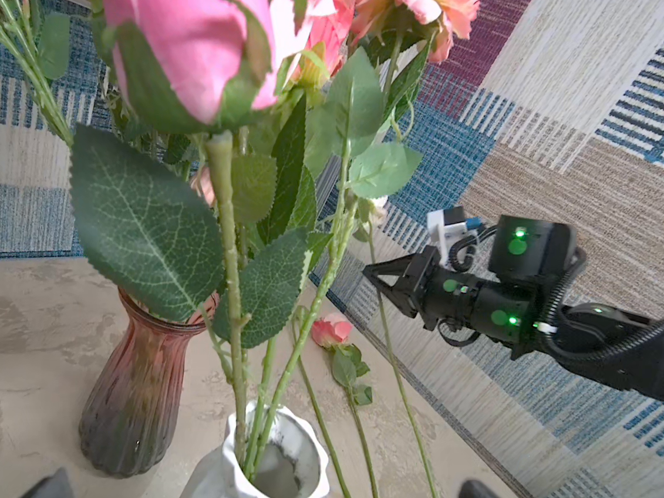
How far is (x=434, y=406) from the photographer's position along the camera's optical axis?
85.9 cm

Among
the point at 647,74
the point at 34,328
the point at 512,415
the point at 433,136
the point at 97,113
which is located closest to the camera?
the point at 34,328

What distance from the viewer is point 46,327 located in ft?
1.571

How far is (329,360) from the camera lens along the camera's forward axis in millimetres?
747

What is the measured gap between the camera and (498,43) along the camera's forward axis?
0.786 m

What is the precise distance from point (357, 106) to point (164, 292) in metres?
0.147

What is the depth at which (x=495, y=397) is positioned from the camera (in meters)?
0.791

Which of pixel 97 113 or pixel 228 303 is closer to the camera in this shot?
pixel 228 303

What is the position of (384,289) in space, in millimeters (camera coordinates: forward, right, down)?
(538, 63, 51)

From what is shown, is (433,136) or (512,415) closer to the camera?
(512,415)

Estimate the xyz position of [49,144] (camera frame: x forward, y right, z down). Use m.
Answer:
(0.534, -0.422, -0.147)

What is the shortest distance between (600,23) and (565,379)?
0.521 metres

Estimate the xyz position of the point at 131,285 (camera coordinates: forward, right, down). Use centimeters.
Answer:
(12.4, -6.8, 1.1)

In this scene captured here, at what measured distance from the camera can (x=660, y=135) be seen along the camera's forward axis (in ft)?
2.162

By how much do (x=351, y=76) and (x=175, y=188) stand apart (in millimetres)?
133

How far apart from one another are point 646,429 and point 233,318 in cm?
75.6

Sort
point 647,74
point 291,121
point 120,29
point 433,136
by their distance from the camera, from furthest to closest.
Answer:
point 433,136
point 647,74
point 291,121
point 120,29

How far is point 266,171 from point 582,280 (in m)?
0.694

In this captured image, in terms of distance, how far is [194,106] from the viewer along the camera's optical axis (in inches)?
3.32

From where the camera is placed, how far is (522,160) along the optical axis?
0.763 m

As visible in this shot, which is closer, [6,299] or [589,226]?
[6,299]

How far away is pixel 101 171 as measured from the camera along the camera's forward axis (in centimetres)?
11.0

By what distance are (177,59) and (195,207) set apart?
0.186 feet
